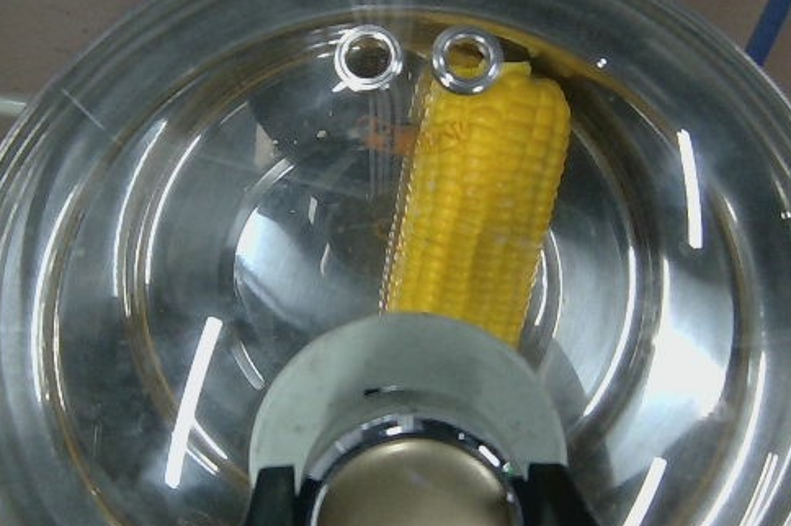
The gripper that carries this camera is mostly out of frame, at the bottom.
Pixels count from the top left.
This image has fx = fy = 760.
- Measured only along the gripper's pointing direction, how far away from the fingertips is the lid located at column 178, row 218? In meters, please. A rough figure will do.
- Moving straight along its axis, the tool tip reaches the level of the lid located at column 178, row 218 after 0.12 meters.
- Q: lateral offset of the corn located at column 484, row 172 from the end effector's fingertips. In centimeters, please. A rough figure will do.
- The arm's lateral step to align the jaws with the corn located at column 484, row 172 is 3 centimeters right.
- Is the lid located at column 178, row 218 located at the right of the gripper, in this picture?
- nope
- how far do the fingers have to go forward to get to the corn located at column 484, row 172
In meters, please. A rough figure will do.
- The approach depth from the fingertips to the corn located at column 484, row 172 is about 0.08 meters.
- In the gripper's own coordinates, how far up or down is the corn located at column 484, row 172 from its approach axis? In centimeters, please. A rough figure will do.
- The up/down offset of the corn located at column 484, row 172 from the tool axis, in the end effector's frame, is 7 centimeters up.
